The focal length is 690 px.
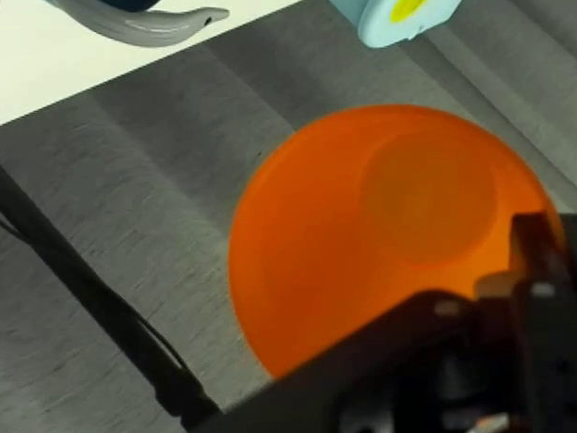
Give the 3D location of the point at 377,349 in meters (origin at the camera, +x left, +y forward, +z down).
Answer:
(-0.014, 0.109, 0.021)

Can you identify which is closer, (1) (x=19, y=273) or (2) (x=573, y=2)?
(1) (x=19, y=273)

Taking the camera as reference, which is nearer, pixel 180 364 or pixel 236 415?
pixel 236 415

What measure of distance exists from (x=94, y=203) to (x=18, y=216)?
0.31 metres

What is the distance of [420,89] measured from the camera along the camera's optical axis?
4.130ft

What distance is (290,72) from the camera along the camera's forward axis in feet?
3.90

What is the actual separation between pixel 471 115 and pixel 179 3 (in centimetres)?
72.7

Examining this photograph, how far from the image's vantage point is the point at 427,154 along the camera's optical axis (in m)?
0.18

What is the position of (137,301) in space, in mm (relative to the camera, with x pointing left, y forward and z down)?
(179, 902, 103)

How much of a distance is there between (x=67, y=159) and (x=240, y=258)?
82.0 cm

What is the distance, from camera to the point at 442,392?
0.12 meters

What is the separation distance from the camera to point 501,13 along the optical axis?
1589 millimetres

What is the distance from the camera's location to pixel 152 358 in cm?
61.6

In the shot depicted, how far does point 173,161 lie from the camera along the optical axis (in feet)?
3.32

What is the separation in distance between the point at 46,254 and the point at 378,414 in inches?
21.41

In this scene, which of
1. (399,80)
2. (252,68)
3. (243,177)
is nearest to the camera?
(243,177)

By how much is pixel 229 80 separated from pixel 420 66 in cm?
43.1

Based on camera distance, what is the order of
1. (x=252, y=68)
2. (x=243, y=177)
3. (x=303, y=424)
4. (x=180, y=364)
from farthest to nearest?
(x=252, y=68)
(x=243, y=177)
(x=180, y=364)
(x=303, y=424)

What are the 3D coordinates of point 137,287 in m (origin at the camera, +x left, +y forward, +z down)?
(0.180, 0.904, 0.086)

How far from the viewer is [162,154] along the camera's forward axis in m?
1.00

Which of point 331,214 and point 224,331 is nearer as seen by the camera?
point 331,214

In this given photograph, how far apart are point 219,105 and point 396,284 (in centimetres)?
93.2

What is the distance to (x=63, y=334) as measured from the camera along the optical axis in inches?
34.26
